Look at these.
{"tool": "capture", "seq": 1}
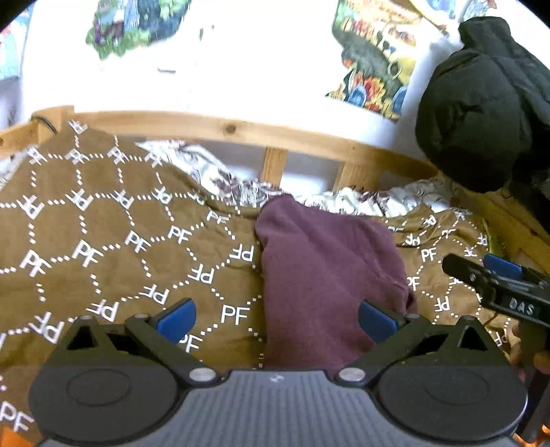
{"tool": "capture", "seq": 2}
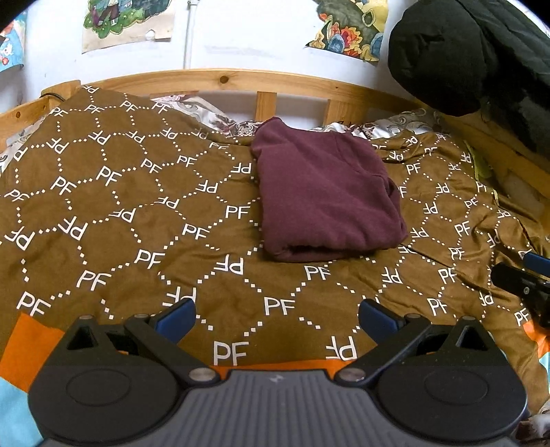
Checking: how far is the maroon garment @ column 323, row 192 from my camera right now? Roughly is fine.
301 mm.
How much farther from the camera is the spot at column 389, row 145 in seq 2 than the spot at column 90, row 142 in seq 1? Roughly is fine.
167 mm.
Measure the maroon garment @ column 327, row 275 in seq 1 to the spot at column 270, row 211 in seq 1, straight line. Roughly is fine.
125 mm.
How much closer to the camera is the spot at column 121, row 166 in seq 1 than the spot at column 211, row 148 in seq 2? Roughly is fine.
99 mm.
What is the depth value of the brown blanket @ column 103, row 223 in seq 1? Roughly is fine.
265 mm.
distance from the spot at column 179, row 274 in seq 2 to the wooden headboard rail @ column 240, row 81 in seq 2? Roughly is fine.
475 mm.
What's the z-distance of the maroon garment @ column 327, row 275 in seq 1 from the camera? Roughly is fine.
288 mm.
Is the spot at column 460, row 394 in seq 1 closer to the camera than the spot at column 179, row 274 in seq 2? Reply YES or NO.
YES.
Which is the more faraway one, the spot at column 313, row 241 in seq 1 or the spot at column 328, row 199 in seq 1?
The spot at column 328, row 199 in seq 1.
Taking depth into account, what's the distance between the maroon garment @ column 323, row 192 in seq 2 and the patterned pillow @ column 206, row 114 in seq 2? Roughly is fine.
367 mm.
